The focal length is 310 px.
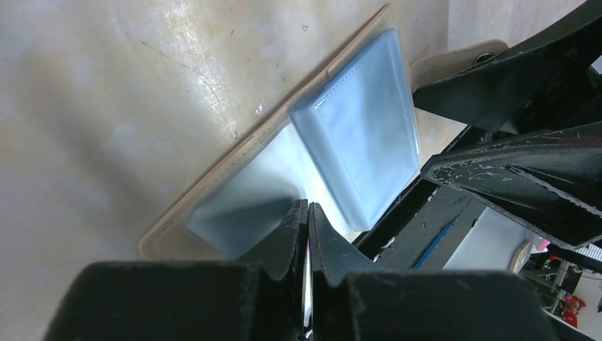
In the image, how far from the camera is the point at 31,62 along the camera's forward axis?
7.4 centimetres

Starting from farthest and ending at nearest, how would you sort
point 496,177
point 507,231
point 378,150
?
point 507,231 > point 378,150 > point 496,177

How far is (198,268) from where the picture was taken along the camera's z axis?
3.3 centimetres

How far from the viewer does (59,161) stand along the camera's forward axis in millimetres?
84

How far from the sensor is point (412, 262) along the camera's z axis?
278 mm

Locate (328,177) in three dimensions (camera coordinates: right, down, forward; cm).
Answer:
(1.1, 0.3, 15.7)

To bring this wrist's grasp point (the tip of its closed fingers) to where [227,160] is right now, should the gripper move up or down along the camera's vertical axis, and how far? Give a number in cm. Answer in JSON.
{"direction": "up", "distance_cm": 2.3}

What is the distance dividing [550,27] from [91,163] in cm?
22.3

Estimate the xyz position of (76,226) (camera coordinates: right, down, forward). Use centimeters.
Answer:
(-6.9, 1.7, 9.1)

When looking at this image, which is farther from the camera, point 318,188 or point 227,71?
point 318,188

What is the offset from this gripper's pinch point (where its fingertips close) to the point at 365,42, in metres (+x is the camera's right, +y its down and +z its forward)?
(0.029, -0.083, 0.002)

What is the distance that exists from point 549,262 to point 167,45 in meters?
6.42

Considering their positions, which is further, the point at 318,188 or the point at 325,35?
the point at 318,188

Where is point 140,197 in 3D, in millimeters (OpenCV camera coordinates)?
(-55, 9, 102)

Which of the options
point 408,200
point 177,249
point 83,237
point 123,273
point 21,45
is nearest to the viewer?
point 123,273

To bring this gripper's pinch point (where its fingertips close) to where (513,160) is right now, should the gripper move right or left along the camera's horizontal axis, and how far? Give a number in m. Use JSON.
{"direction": "right", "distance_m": 0.091}

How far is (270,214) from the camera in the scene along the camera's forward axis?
0.470 ft

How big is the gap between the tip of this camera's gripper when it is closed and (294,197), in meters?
0.009

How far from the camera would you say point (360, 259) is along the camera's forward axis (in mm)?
81

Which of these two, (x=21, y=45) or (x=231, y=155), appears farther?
(x=231, y=155)

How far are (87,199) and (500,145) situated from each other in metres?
0.16

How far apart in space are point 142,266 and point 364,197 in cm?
14.7

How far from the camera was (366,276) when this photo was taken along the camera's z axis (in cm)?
3.3

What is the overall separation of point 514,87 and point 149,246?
0.20m

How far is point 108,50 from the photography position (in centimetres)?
8.4

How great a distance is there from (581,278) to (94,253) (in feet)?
22.25

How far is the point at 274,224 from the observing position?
14.7cm
